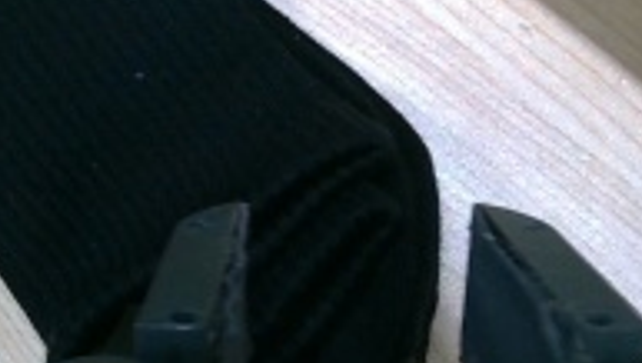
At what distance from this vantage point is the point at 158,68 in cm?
16.2

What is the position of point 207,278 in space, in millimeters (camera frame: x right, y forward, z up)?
(-13, 80, -11)

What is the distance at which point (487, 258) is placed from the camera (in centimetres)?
9.0

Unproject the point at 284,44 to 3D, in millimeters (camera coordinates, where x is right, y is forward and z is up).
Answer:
(-8, 164, 30)

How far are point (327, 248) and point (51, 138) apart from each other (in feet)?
0.227

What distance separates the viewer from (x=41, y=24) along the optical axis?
0.169 m

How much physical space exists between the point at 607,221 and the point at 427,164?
3.8cm

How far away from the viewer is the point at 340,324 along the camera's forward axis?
0.142m

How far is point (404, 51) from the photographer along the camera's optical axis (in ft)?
0.550

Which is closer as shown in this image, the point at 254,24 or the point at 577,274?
the point at 577,274

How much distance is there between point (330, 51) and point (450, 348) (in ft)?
0.238

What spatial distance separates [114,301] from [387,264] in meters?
0.055

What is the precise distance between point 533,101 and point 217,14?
0.239ft

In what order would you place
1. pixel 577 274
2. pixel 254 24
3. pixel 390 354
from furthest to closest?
pixel 254 24, pixel 390 354, pixel 577 274

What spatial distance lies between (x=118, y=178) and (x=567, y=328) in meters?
0.108

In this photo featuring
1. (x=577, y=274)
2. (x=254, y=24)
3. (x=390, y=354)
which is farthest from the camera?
(x=254, y=24)

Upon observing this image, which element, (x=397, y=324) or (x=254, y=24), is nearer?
(x=397, y=324)

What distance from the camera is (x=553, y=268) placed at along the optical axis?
0.081 meters

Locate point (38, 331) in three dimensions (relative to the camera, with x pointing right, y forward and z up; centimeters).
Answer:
(-5.9, 14.8, -3.1)

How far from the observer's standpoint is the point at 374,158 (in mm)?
147

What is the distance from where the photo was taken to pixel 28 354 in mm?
162

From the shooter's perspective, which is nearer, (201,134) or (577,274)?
(577,274)

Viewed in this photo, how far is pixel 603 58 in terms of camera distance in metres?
0.159
